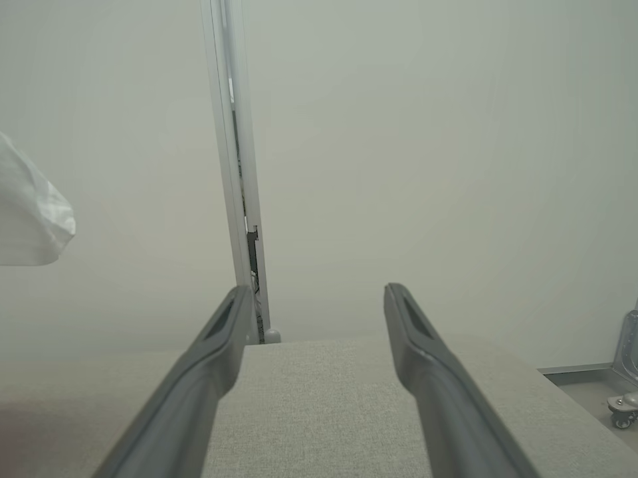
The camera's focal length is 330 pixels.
From the lens, the point at (380,34) is about 674 millimetres away.
Seen from the camera, the point at (480,174) lies at a depth of 738 millimetres.
The point at (194,228) appears at a camera distance of 719 millimetres.
The range from the camera to the point at (430,243) is 766 millimetres.
The distance between the lens and the point at (515,280) is 795 millimetres.
The distance between the lens and the point at (611,52) is 697 millimetres.
In the real scene, the point at (480,174) and the point at (37,289) are separated by 1030 millimetres, point to point.
The point at (37,289) appears at a camera distance of 717 millimetres.
